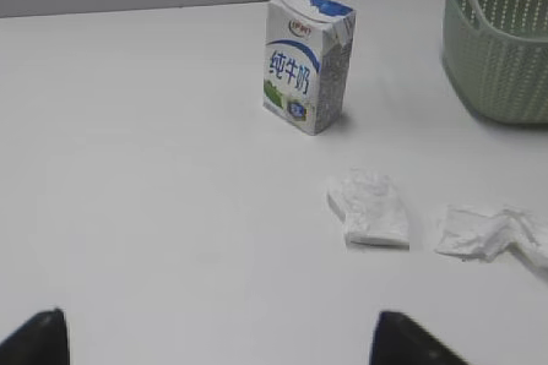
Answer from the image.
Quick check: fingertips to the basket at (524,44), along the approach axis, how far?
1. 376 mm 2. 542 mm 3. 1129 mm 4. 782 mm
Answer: 1. 376 mm
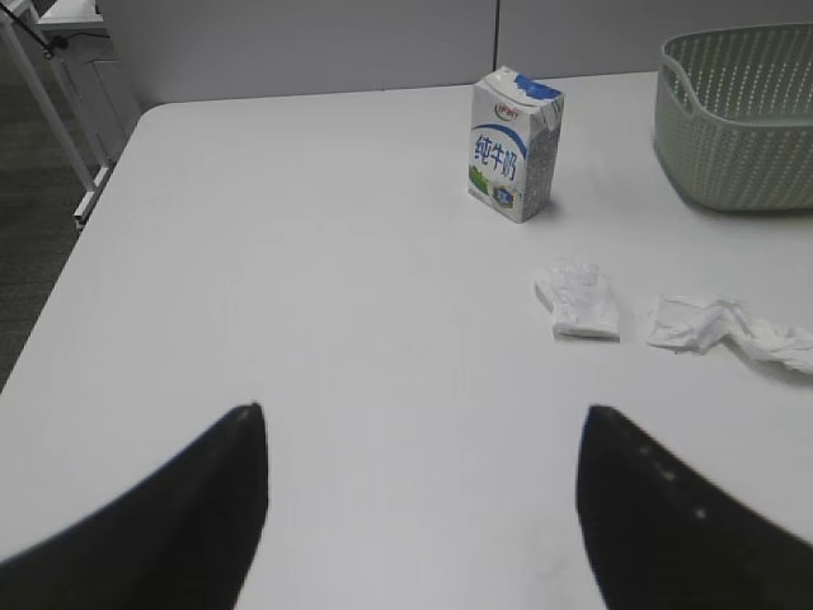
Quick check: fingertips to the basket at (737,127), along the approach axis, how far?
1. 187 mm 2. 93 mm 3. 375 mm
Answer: 3. 375 mm
